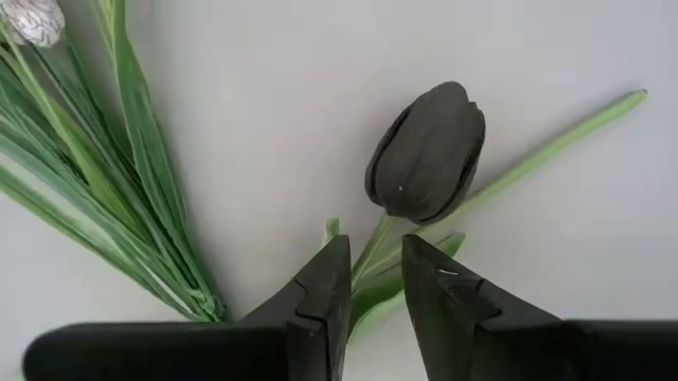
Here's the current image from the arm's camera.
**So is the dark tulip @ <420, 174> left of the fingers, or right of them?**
right

